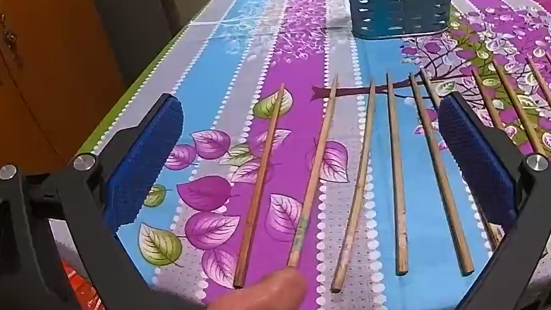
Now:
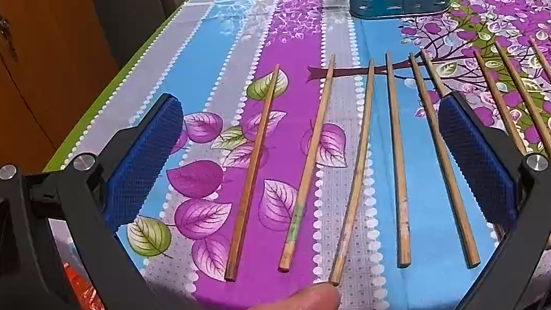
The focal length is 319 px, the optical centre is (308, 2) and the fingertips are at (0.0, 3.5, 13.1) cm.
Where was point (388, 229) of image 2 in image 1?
[387, 239]
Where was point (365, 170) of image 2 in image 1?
[366, 184]
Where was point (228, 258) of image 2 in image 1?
[237, 266]
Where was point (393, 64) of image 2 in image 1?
[393, 84]
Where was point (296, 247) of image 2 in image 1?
[300, 256]
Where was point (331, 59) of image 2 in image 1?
[334, 79]
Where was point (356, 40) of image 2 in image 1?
[358, 60]
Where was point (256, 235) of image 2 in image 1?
[263, 245]
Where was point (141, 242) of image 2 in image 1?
[152, 252]
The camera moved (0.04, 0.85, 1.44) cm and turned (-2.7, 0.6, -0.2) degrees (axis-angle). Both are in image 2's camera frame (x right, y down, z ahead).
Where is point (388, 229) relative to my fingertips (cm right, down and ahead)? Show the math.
Same point in image 1: (387, 239)
Lens distortion: too large to triangulate
Depth ≈ 16.5 cm
Right of the camera ≈ 5.2 cm
Down from the camera ≈ 14.9 cm
From the fingertips = (right, down, depth) - fingertips = (5.2, 14.9, 16.5) - (0.0, 3.5, 13.1) = (5.2, 11.4, 3.4) cm
If I closed now, would that point be between the fingertips? no
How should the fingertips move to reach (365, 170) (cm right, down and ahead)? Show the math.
Same point in image 1: (366, 184)
Lens distortion: too large to triangulate
Depth ≈ 21.5 cm
Right of the camera ≈ 4.3 cm
Down from the camera ≈ 12.7 cm
From the fingertips = (right, down, depth) - fingertips = (4.3, 12.7, 21.5) - (0.0, 3.5, 13.1) = (4.3, 9.2, 8.4) cm
If I closed now, would that point be between the fingertips? no
